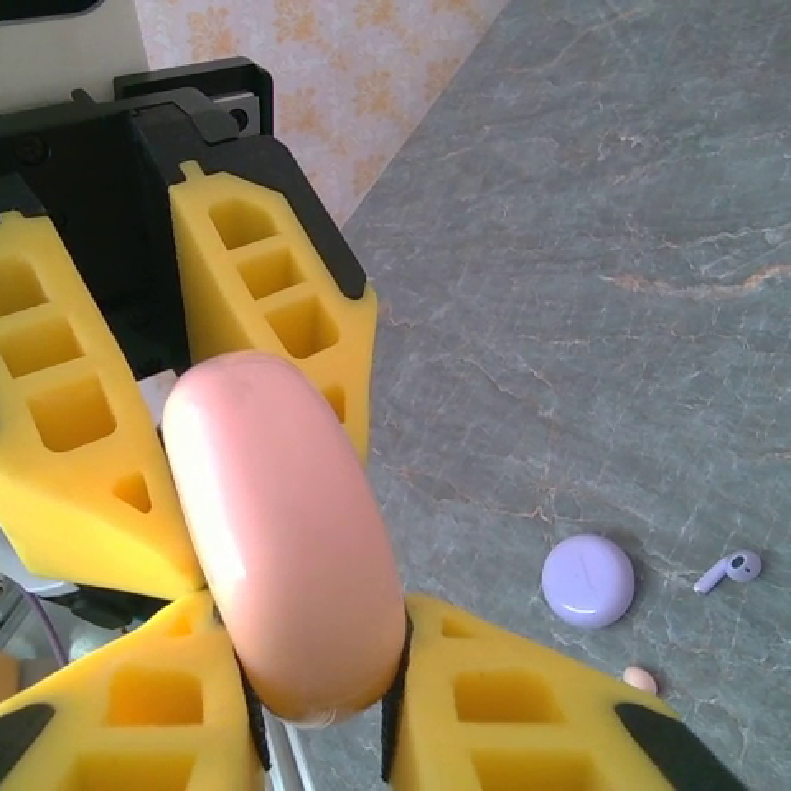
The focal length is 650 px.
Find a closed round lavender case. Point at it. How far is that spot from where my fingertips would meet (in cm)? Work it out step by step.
Where the fingertips would meet: at (333, 632), depth ≈ 9.3 cm
Closed round lavender case: at (589, 580), depth ≈ 33.8 cm
Forward = object depth - fingertip depth = 33.8 - 9.3 = 24.5 cm
Right of the fingertips ≈ 13.5 cm
Down from the fingertips ≈ 6.5 cm
Distance = √(forward² + right² + down²) = √(24.5² + 13.5² + 6.5²) = 28.7 cm
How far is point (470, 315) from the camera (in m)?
0.521
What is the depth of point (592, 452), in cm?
39.0
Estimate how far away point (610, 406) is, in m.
0.395
